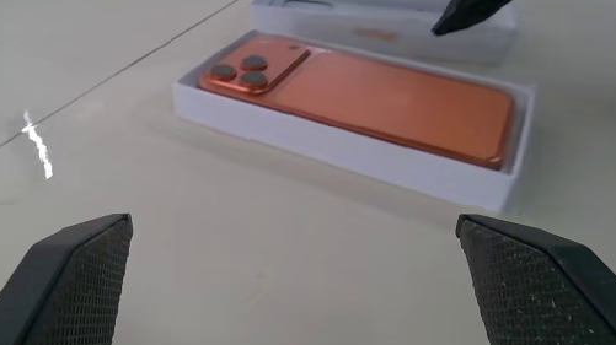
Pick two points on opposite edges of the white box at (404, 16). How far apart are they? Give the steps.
Real span ≈ 18.7 cm
Edges: (254, 2), (516, 27)
Span in pixels = √((516 - 254)² + (27 - 2)²) = 263 px
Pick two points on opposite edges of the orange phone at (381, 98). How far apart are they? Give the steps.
Real span ≈ 15.8 cm
Edges: (225, 57), (509, 132)
Span in pixels = √((509 - 225)² + (132 - 57)²) = 294 px
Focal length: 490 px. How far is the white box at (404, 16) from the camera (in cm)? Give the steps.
Depth = focal length · real span / span in pixels = 490 · 18.7 / 263 = 34.8 cm
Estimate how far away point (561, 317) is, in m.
0.069
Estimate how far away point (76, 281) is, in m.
0.073
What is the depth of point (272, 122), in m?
0.246
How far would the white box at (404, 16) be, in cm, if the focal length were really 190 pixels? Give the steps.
Depth = focal length · real span / span in pixels = 190 · 18.7 / 263 = 13.5 cm
